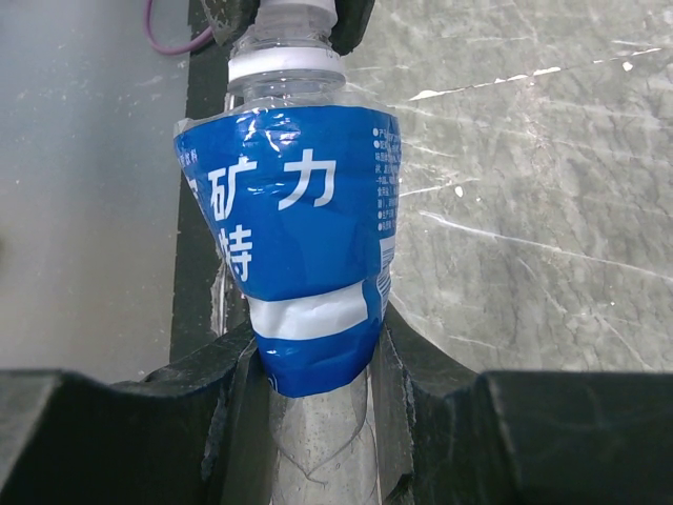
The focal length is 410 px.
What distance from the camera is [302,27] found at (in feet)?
0.333

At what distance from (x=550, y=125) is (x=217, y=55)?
0.317 meters

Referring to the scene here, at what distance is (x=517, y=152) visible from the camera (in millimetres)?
298

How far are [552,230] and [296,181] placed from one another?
0.803 ft

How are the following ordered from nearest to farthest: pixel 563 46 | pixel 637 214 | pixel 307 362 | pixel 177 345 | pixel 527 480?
pixel 527 480, pixel 307 362, pixel 637 214, pixel 563 46, pixel 177 345

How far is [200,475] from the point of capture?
0.068m

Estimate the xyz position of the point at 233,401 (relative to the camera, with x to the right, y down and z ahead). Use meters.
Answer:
(-0.022, 0.030, 0.081)

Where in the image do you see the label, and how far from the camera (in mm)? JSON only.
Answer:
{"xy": [296, 210], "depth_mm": 87}

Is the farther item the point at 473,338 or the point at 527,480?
the point at 473,338

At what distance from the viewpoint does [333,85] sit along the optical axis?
0.106 m

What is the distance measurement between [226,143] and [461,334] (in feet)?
0.778

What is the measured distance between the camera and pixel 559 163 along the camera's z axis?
287 mm

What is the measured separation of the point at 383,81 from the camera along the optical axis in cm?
34.7

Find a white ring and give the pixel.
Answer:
(286,65)

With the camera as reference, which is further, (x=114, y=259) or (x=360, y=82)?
(x=114, y=259)

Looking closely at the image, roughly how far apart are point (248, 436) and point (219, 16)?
9.9 cm

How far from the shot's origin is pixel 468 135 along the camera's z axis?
1.026 feet

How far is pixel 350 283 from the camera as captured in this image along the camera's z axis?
0.299 feet

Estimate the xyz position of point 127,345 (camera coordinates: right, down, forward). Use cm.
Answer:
(-19.7, 8.6, 37.3)
